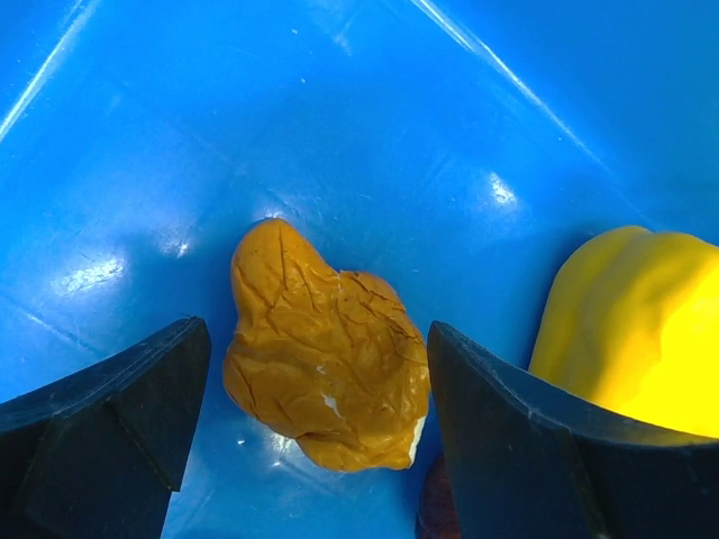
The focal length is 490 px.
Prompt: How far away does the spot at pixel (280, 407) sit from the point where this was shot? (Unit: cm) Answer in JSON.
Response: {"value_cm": 13.0}

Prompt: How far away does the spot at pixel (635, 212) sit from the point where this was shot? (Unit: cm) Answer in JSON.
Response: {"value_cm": 19.9}

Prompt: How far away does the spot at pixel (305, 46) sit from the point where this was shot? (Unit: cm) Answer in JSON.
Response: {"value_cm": 16.1}

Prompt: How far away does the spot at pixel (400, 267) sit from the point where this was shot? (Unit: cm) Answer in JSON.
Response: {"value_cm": 17.7}

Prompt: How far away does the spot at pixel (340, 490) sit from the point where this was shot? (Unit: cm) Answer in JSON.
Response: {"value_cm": 17.9}

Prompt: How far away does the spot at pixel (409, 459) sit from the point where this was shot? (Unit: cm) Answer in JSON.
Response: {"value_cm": 13.8}

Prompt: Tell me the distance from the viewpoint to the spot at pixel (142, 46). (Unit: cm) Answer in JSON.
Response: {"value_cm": 14.8}

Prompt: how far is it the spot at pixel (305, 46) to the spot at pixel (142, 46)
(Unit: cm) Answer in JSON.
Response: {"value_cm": 5.1}

